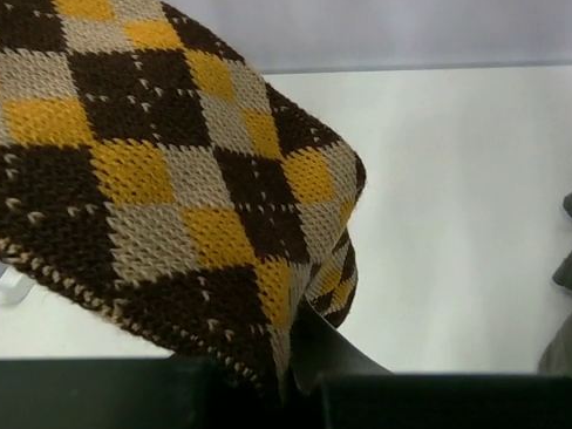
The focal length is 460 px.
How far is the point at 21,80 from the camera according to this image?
0.071m

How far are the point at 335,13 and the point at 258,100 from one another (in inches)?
21.71

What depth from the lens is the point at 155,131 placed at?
0.256 ft

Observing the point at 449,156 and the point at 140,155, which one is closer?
the point at 140,155

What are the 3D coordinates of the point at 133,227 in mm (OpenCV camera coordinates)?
(-23, 2, 69)

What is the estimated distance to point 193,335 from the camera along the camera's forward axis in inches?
2.65

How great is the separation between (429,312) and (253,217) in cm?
33.4

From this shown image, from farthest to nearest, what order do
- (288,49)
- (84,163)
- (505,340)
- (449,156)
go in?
(288,49) > (449,156) > (505,340) > (84,163)

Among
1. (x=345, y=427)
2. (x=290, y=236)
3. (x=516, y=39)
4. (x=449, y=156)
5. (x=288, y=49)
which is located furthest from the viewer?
(x=288, y=49)

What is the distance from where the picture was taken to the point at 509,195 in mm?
441

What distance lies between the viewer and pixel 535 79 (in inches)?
21.10

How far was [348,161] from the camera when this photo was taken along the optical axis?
0.105 meters

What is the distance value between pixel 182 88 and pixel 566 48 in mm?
599

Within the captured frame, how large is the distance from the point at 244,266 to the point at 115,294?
0.074ft

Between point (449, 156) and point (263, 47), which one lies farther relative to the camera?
point (263, 47)

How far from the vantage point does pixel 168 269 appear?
0.227 ft

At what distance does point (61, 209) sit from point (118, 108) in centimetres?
2.2

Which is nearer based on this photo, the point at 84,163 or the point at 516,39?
the point at 84,163

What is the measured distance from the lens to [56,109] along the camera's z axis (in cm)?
7.1

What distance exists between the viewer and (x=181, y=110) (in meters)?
0.084

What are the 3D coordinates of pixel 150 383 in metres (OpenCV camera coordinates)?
(-0.010, 0.012, 0.033)

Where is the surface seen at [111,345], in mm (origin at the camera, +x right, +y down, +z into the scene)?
(-168, 126, 432)

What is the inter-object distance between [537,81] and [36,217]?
0.591 metres
